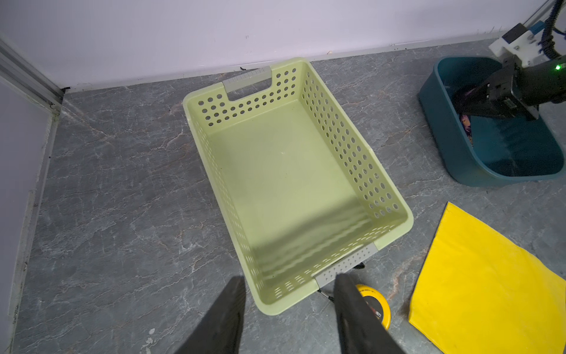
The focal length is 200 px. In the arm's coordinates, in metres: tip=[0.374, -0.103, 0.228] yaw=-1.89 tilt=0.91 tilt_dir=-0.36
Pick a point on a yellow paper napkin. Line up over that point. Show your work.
Yellow paper napkin: at (490, 282)
Where the gripper would land: (276, 281)
Offset right in the image ≈ 0.326 m
Offset up in the image ≈ -0.004 m
Image right, in the arm's axes = (cos(yaw), sin(yaw)) = (cos(-1.89), sin(-1.89)) = (-0.314, -0.949)
Image up, in the arm's axes = (-sin(yaw), cos(yaw)) = (0.949, -0.314)
Move = offset right × image right + offset up × image up = 0.326 × (-0.314, -0.949) + (-0.004) × (0.949, -0.314) = (-0.106, -0.308) m
Goal = tip + move = (0.374, -0.103) + (-0.106, -0.308) = (0.268, -0.411) m
Distance to move = √((-0.106)² + (-0.308)²) = 0.326 m
Lined up before the move (within 0.02 m)? 0.326 ≥ 0.02, so no
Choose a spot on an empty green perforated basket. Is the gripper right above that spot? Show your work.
Empty green perforated basket: at (337, 128)
Where the gripper would land: (276, 281)
Offset right in the image ≈ 0.095 m
Offset up in the image ≈ 0.207 m
Image right, in the arm's axes = (cos(yaw), sin(yaw)) = (cos(-1.89), sin(-1.89)) = (-0.314, -0.949)
Image up, in the arm's axes = (-sin(yaw), cos(yaw)) = (0.949, -0.314)
Move = offset right × image right + offset up × image up = 0.095 × (-0.314, -0.949) + 0.207 × (0.949, -0.314) = (0.167, -0.155) m
Goal = tip + move = (0.374, -0.103) + (0.167, -0.155) = (0.541, -0.258) m
Distance to move = √(0.167² + (-0.155)²) = 0.228 m
Lined up (within 0.02 m)? 0.228 ≥ 0.02, so no
